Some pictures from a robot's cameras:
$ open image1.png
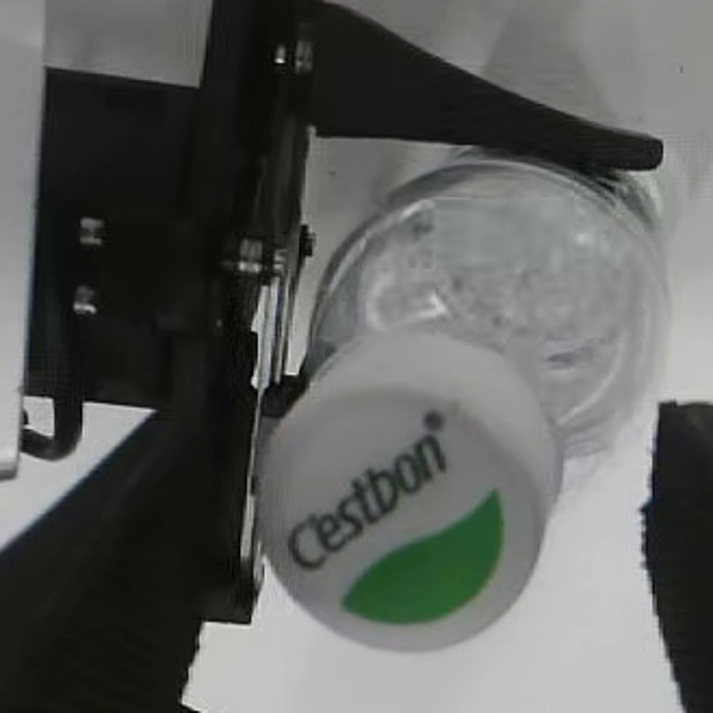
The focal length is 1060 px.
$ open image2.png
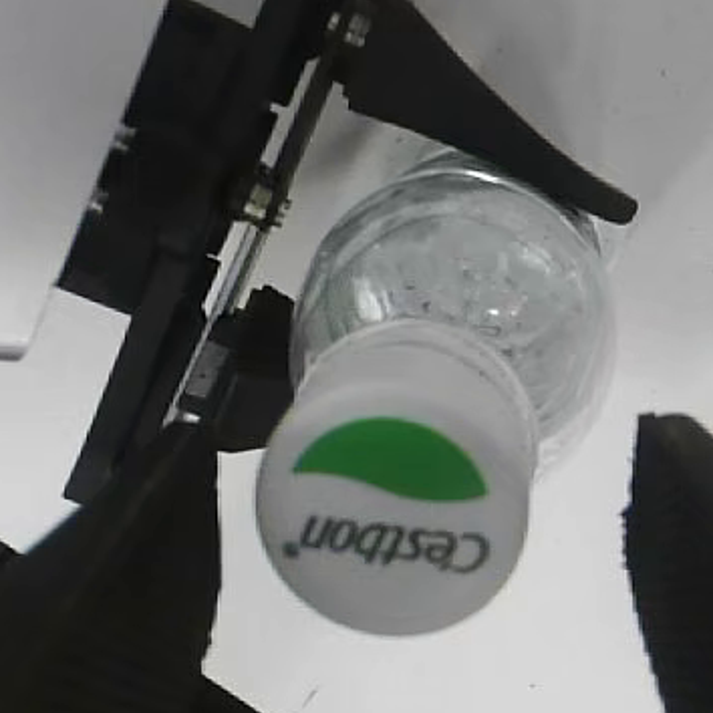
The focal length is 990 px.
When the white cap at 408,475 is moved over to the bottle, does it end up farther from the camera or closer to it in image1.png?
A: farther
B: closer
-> A
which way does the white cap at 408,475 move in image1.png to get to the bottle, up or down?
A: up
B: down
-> A
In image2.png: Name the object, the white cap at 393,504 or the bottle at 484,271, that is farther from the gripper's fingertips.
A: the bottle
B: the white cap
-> A
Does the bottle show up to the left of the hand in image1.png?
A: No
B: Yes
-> A
